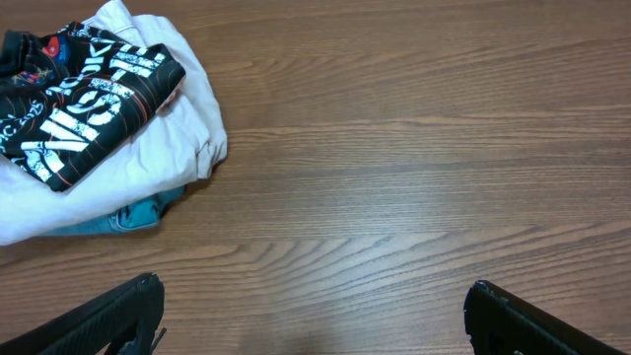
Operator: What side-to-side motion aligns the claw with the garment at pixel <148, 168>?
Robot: Left: 7.1 inches.
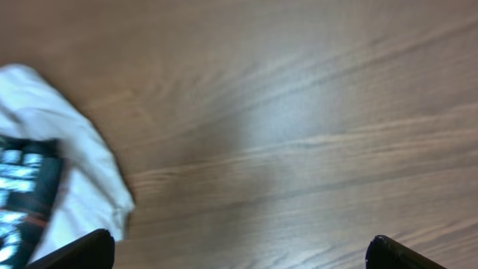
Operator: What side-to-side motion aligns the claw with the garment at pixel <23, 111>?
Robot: Left: 11.0 inches.
